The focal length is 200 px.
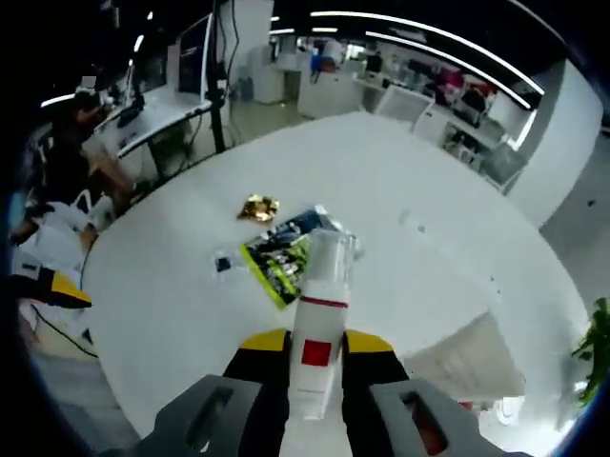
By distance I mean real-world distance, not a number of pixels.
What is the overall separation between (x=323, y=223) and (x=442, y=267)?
228 mm

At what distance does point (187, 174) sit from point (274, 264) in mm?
328

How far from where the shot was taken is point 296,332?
98mm

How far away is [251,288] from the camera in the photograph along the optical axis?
0.823 ft

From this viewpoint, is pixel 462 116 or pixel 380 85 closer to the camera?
pixel 380 85

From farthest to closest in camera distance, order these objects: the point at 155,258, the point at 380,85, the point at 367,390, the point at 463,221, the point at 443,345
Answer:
the point at 380,85 → the point at 463,221 → the point at 155,258 → the point at 443,345 → the point at 367,390

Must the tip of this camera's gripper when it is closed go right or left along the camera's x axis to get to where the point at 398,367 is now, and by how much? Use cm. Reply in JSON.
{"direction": "right", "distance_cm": 2.3}

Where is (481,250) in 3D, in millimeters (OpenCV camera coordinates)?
(375, 29, 351)

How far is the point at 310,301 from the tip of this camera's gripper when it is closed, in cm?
3.8

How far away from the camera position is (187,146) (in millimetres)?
1558

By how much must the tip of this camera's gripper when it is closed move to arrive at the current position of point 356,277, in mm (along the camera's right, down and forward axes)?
(44, 0, 153)

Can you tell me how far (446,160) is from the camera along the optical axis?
0.626m

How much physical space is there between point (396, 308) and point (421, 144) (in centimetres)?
70.8

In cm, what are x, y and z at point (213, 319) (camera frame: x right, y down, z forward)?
(-13.2, 10.2, 21.6)

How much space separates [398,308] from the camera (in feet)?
0.839

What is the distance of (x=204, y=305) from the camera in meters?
0.225

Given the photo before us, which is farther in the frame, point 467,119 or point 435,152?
point 467,119

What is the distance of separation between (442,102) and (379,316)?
3.690 meters

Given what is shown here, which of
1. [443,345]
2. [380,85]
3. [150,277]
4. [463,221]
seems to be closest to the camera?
[443,345]

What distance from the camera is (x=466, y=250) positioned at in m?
0.343

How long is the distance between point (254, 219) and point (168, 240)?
160mm

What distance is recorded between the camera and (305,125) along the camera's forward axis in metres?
0.606

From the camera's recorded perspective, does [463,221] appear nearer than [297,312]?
No

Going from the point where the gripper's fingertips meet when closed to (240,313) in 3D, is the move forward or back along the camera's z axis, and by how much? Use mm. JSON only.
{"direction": "forward", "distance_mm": 100}

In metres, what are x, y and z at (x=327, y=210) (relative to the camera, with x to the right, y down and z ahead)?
(0.017, -0.049, 0.357)

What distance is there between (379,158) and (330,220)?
302 millimetres

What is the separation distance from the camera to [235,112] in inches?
99.67
